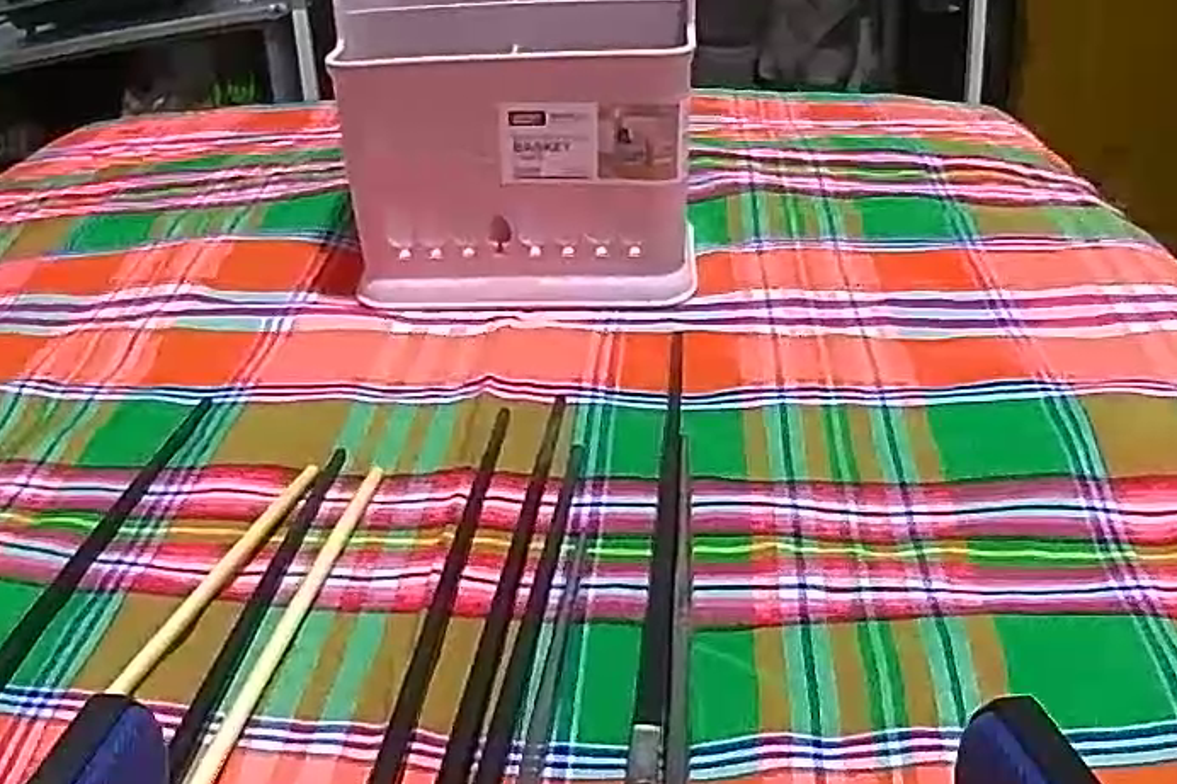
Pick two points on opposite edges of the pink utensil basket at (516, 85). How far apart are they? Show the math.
Real size ≈ 14.1 cm
Opposite edges: (340, 130), (686, 122)
Size in pixels = √((686 − 340)² + (130 − 122)²) = 346 px
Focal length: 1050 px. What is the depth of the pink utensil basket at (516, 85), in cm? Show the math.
Distance from the camera = focal length × real size / size in pixels = 1050 × 14.1 / 346 = 42.8 cm
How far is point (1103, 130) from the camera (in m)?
1.60
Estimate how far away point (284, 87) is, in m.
1.44
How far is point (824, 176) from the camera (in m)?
0.53
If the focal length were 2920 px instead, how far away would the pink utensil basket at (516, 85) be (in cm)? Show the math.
Distance from the camera = focal length × real size / size in pixels = 2920 × 14.1 / 346 = 119.0 cm
